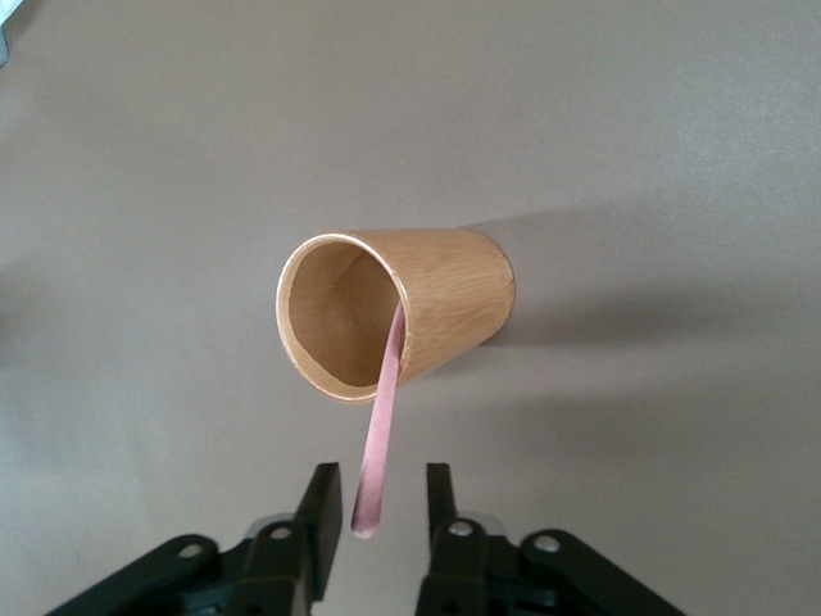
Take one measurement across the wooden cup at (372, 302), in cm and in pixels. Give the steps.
Real size ≈ 13.7 cm
Edges: (285, 347), (492, 242)
Size in pixels = √((492 − 285)² + (347 − 242)²) = 232 px
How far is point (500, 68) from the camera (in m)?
0.29
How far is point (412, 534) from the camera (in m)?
0.39
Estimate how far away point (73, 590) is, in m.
0.73
